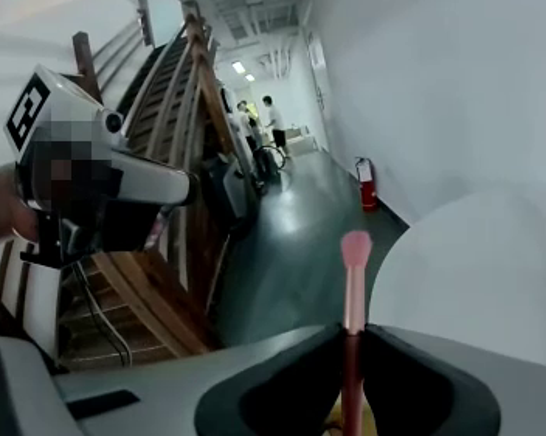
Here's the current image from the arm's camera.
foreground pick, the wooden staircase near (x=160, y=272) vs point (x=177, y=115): The wooden staircase near (x=160, y=272).
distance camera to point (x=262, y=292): 4.9 feet.
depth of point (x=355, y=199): 7.1 feet.
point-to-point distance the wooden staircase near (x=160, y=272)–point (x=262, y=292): 2.5 feet.
